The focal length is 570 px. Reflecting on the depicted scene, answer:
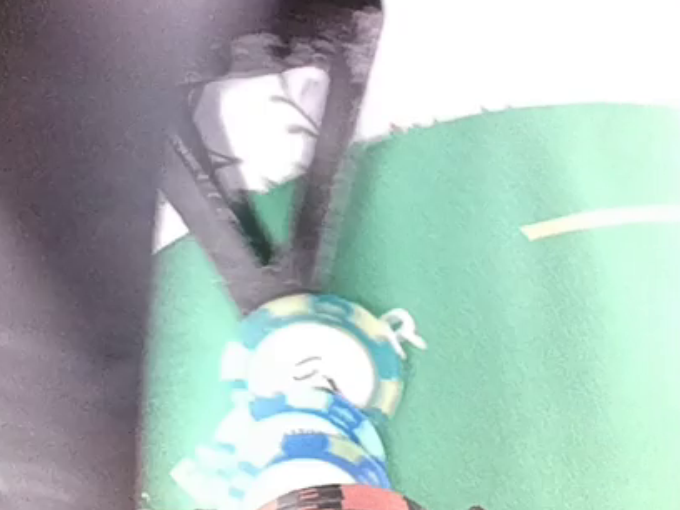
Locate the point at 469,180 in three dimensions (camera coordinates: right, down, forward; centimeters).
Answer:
(3.4, -1.9, 14.6)

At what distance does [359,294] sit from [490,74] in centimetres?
7.3

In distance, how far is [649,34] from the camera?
0.527 feet

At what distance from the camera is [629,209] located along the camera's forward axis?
0.489 feet

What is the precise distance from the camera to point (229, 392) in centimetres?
13.4

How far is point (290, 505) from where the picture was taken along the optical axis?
0.078 metres

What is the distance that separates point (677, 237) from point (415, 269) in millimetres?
83

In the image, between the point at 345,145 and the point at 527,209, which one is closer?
the point at 345,145

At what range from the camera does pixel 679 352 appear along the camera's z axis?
14.5 centimetres

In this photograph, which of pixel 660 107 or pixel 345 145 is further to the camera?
pixel 660 107

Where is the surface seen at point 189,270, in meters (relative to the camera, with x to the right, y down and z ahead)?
(-0.037, 0.004, 0.137)

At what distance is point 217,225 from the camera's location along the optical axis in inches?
4.89

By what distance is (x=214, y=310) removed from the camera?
13.6 centimetres

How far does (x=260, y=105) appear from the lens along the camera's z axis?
146mm

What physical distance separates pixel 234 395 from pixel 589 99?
0.130 meters

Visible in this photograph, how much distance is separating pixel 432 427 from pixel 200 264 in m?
0.070

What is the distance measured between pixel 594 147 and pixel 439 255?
58 millimetres

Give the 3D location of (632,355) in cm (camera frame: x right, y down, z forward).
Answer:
(8.2, 2.8, 14.3)

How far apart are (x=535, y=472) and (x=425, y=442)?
3.2cm

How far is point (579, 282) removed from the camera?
0.145 m
